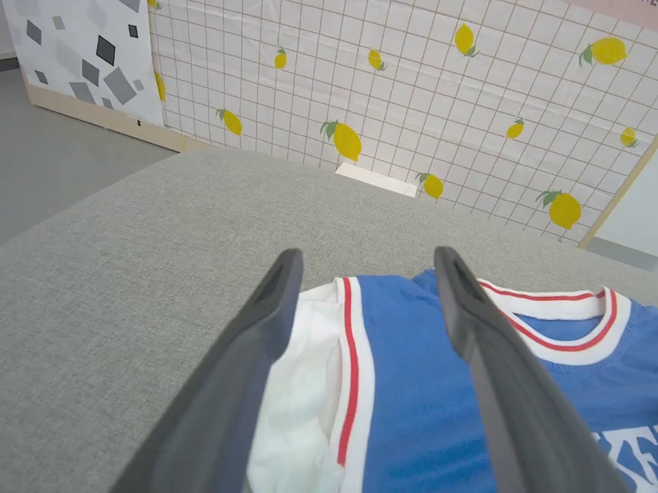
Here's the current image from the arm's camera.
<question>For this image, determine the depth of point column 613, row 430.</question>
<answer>17.9 centimeters.</answer>
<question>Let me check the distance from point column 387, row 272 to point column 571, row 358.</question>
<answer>14.1 centimeters.</answer>
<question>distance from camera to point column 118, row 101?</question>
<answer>104.6 centimeters.</answer>
